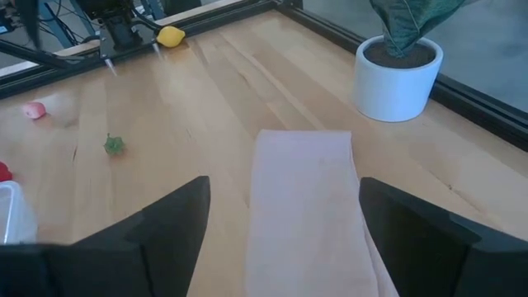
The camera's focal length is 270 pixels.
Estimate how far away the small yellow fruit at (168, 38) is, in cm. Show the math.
True span ≈ 4.4 cm
Opposite edges: (165, 45), (175, 28)
Apparent span = √((175 − 165)² + (45 − 28)²) = 20 px
Depth = focal length × true span ÷ apparent span = 270 × 4.4 ÷ 20 = 59.4 cm
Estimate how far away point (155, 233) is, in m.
0.07
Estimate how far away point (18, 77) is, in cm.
57.1
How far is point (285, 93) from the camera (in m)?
0.42
